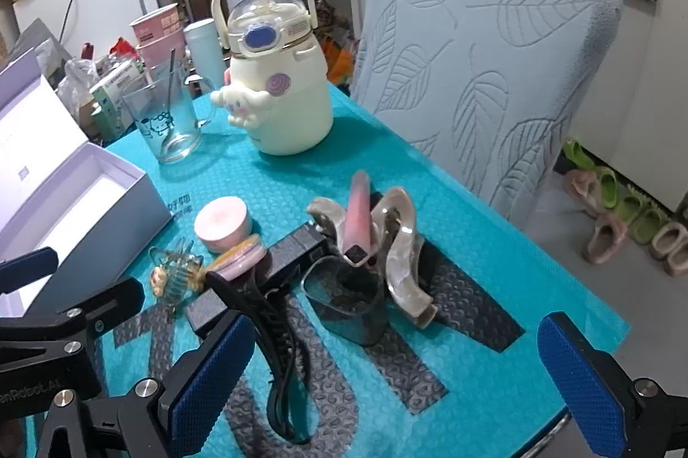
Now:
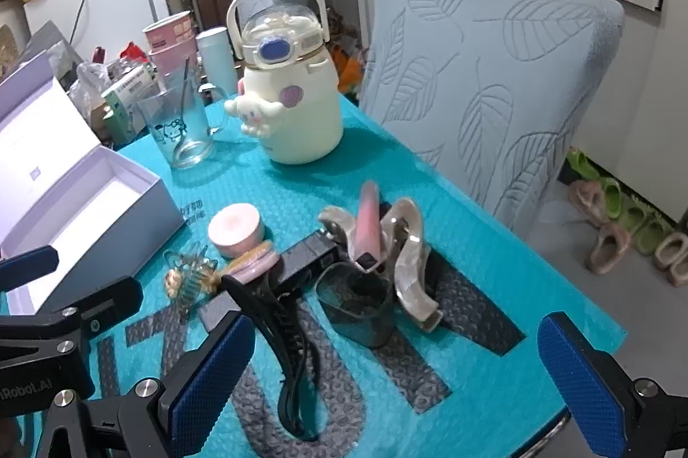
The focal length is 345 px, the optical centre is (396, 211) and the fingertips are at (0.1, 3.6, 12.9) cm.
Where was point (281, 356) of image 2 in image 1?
[270, 355]
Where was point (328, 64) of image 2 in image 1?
[316, 50]
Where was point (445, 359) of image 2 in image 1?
[441, 357]
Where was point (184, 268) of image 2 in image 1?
[170, 265]
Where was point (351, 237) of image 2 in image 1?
[341, 229]
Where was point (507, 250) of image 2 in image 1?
[505, 242]
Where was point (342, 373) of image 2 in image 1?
[333, 372]
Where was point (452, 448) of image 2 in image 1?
[450, 452]
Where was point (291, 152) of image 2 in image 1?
[280, 143]
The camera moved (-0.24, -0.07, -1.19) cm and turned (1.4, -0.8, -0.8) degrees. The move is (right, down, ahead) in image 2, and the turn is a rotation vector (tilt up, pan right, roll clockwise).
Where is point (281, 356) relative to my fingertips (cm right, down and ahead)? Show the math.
Match in image 1: (270, 355)
Lens distortion: too large to triangulate
Depth by eye ≈ 19.4 cm
Right of the camera ≈ -7.2 cm
Down from the camera ≈ 9.0 cm
Offset = (right, down, depth) - fingertips = (-7.2, 9.0, 19.4) - (0.1, 3.6, 12.9) = (-7.3, 5.4, 6.5) cm
Would the fingertips close on that exact spot? no
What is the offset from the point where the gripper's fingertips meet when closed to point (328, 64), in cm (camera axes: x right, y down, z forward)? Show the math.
Match in image 1: (316, 50)
Lens distortion: too large to triangulate
Depth by eye ≈ 29.6 cm
Right of the camera ≈ -6.3 cm
Down from the camera ≈ -13.8 cm
Offset = (right, down, depth) - fingertips = (-6.3, -13.8, 29.6) - (0.1, 3.6, 12.9) = (-6.4, -17.4, 16.7) cm
Would the fingertips close on that exact spot? no
